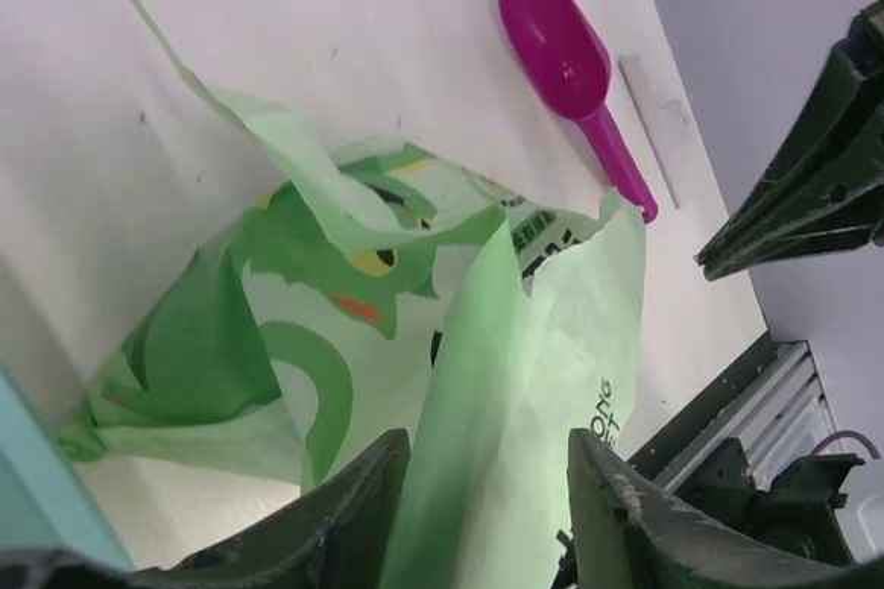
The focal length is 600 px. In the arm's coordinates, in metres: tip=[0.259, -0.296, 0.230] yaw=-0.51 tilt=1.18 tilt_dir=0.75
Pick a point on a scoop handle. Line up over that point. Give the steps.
Scoop handle: at (599, 128)
Spot straight below the gripper: (485, 439)
Error right in the image: about 0.236 m
Error up in the image: about 0.266 m
Image right, in the arm's axes = (cos(yaw), sin(yaw)) = (cos(-0.51), sin(-0.51)) = (0.873, -0.488)
Image up, in the arm's axes = (-sin(yaw), cos(yaw)) = (0.488, 0.873)
Move = error right * image right + error up * image up = 0.236 * (0.873, -0.488) + 0.266 * (0.488, 0.873) = (0.336, 0.117) m
New position = tip + move = (0.259, -0.296) + (0.336, 0.117) = (0.595, -0.179) m
Distance to move = sqrt(0.336^2 + 0.117^2) = 0.356 m
Lined up already (within 0.02 m)? 0.356 >= 0.02, so no
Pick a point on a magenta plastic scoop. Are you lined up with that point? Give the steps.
Magenta plastic scoop: at (565, 59)
Spot straight below the gripper: (485, 439)
Error right in the image: about 0.197 m
Error up in the image: about 0.309 m
Image right, in the arm's axes = (cos(yaw), sin(yaw)) = (cos(-0.51), sin(-0.51)) = (0.873, -0.488)
Image up, in the arm's axes = (-sin(yaw), cos(yaw)) = (0.488, 0.873)
Move = error right * image right + error up * image up = 0.197 * (0.873, -0.488) + 0.309 * (0.488, 0.873) = (0.323, 0.174) m
New position = tip + move = (0.259, -0.296) + (0.323, 0.174) = (0.582, -0.122) m
Distance to move = sqrt(0.323^2 + 0.174^2) = 0.367 m
Lined up (within 0.02 m)? 0.367 >= 0.02, so no
